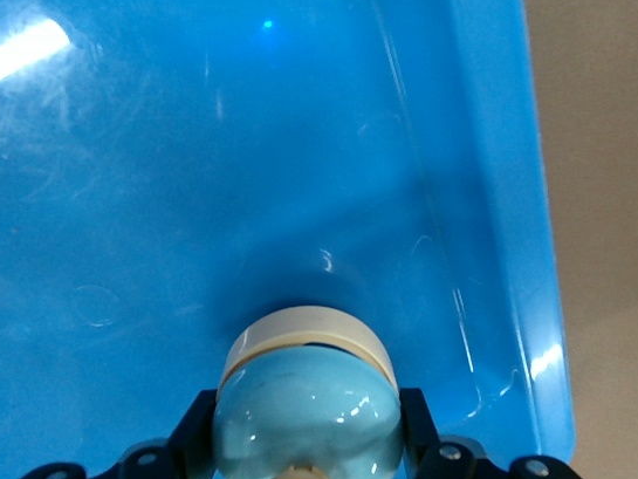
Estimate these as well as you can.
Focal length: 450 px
Question: Which one is more in the foreground, the point at column 29, row 102 or the point at column 22, row 361?
1. the point at column 29, row 102 2. the point at column 22, row 361
Answer: 1

Question: Estimate how far from the lens the point at column 560, row 329 is.
1. 12.9 cm 2. 8.3 cm
Answer: 1

Question: How far from the point at column 152, row 41 is the point at column 535, row 343?
1. 13.4 cm 2. 28.6 cm 3. 6.2 cm 4. 61.4 cm
Answer: 1

Question: Estimate the distance from the camera to the point at column 152, row 41.
1. 18.5 cm 2. 11.6 cm
Answer: 2

Question: Estimate how far from the lens the point at column 455, row 245 is.
1. 8.5 cm 2. 14.1 cm
Answer: 2

